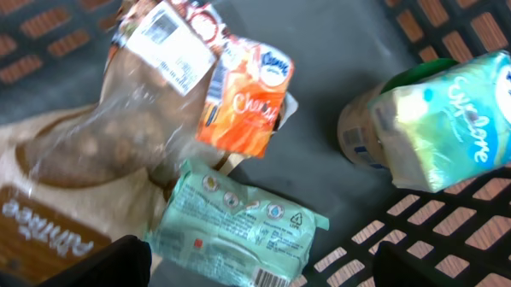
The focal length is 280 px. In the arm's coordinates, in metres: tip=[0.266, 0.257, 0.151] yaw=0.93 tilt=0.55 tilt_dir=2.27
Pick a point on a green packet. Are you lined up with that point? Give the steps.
Green packet: at (240, 226)
Where the gripper would land: (236, 213)
Gap right in the image ~ 0.003 m
Gap up in the image ~ -0.010 m
Image right, in the arm's axes = (cos(yaw), sin(yaw)) = (cos(0.93), sin(0.93)) = (0.598, 0.802)
Image up, in the arm's axes = (-sin(yaw), cos(yaw)) = (-0.802, 0.598)
Move = gap right * image right + gap up * image up = 0.003 * (0.598, 0.802) + (-0.010) * (-0.802, 0.598) = (0.010, -0.004) m
Target = tip + move = (0.266, 0.257) + (0.010, -0.004) = (0.276, 0.253) m
Distance to move = sqrt(0.010**2 + (-0.004)**2) = 0.011 m
Lined up (within 0.02 m)? 0.011 < 0.02, so yes
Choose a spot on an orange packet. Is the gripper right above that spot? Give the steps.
Orange packet: at (244, 102)
Where the gripper would land: (236, 213)
Gap right in the image ~ 0.002 m
Gap up in the image ~ 0.073 m
Image right, in the arm's axes = (cos(yaw), sin(yaw)) = (cos(0.93), sin(0.93)) = (0.598, 0.802)
Image up, in the arm's axes = (-sin(yaw), cos(yaw)) = (-0.802, 0.598)
Move = gap right * image right + gap up * image up = 0.002 * (0.598, 0.802) + 0.073 * (-0.802, 0.598) = (-0.057, 0.045) m
Target = tip + move = (0.266, 0.257) + (-0.057, 0.045) = (0.209, 0.302) m
Distance to move = sqrt((-0.057)**2 + 0.045**2) = 0.073 m
Lined up (within 0.02 m)? 0.073 >= 0.02, so no
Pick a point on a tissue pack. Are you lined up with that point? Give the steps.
Tissue pack: at (450, 120)
Where the gripper would land: (236, 213)
Gap right in the image ~ 0.094 m
Gap up in the image ~ 0.054 m
Image right, in the arm's axes = (cos(yaw), sin(yaw)) = (cos(0.93), sin(0.93)) = (0.598, 0.802)
Image up, in the arm's axes = (-sin(yaw), cos(yaw)) = (-0.802, 0.598)
Move = gap right * image right + gap up * image up = 0.094 * (0.598, 0.802) + 0.054 * (-0.802, 0.598) = (0.013, 0.108) m
Target = tip + move = (0.266, 0.257) + (0.013, 0.108) = (0.279, 0.365) m
Distance to move = sqrt(0.013**2 + 0.108**2) = 0.109 m
Lined up (within 0.02 m)? 0.109 >= 0.02, so no
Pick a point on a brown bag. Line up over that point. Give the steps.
Brown bag: at (79, 162)
Where the gripper would land: (236, 213)
Gap right in the image ~ -0.102 m
Gap up in the image ~ 0.033 m
Image right, in the arm's axes = (cos(yaw), sin(yaw)) = (cos(0.93), sin(0.93)) = (0.598, 0.802)
Image up, in the arm's axes = (-sin(yaw), cos(yaw)) = (-0.802, 0.598)
Move = gap right * image right + gap up * image up = -0.102 * (0.598, 0.802) + 0.033 * (-0.802, 0.598) = (-0.087, -0.062) m
Target = tip + move = (0.266, 0.257) + (-0.087, -0.062) = (0.179, 0.195) m
Distance to move = sqrt((-0.087)**2 + (-0.062)**2) = 0.107 m
Lined up already (within 0.02 m)? 0.107 >= 0.02, so no
